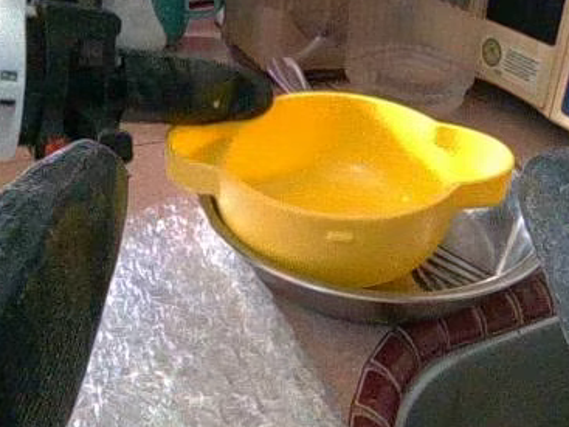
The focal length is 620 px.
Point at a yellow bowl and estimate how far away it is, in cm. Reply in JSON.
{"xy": [344, 187], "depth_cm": 30.5}
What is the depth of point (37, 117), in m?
0.225
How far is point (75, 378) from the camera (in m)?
0.077
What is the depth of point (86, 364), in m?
0.081
